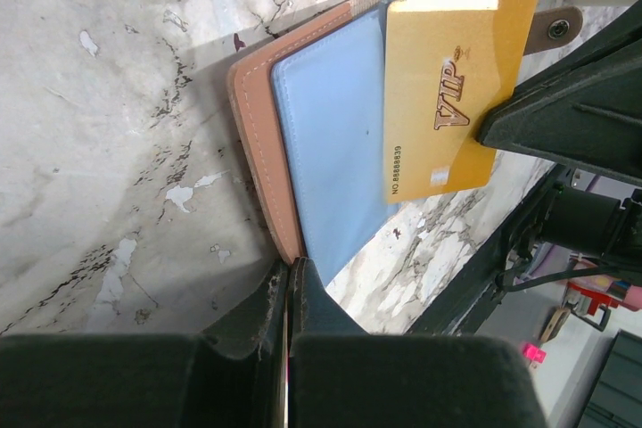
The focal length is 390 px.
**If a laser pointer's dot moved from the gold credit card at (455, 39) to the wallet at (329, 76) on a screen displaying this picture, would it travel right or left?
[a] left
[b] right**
[a] left

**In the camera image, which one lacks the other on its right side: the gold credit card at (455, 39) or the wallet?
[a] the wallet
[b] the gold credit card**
[b] the gold credit card

